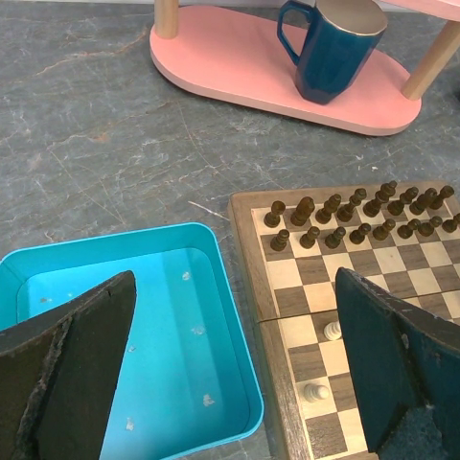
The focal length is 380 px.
After turning this image 90 degrees to the right, is the board at pixel (441, 272) in the top or bottom half?
[A] bottom
[B] top
[A]
When the blue mug at pixel (347, 28) is dragged toward the photo's centre, which side of it leads, left or right?
[A] right
[B] left
[B]
To look directly at the board at pixel (441, 272), should a person facing the camera head-on turn left or right?
[A] left
[B] right
[A]
